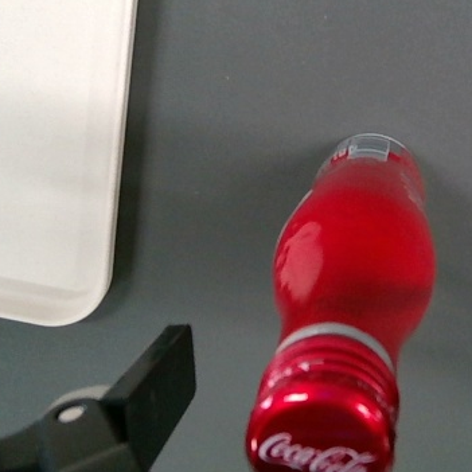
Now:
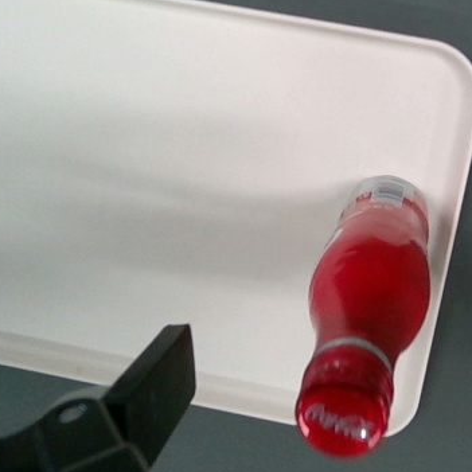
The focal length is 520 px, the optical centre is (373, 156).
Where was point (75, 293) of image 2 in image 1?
out of view
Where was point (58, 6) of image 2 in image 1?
out of view
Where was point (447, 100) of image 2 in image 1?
out of view
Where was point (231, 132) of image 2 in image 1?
out of view
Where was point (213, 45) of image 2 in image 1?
out of view
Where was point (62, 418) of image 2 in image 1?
on the gripper
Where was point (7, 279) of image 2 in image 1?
out of view
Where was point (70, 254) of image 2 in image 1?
out of view
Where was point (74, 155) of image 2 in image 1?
out of view
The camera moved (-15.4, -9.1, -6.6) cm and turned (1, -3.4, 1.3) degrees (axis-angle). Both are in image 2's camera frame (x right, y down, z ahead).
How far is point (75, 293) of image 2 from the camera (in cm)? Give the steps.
Match in image 1: out of view, so can't triangulate
Estimated depth ≈ 36.0 cm
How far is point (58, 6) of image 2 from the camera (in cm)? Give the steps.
Match in image 1: out of view, so can't triangulate
Estimated depth ≈ 32.5 cm
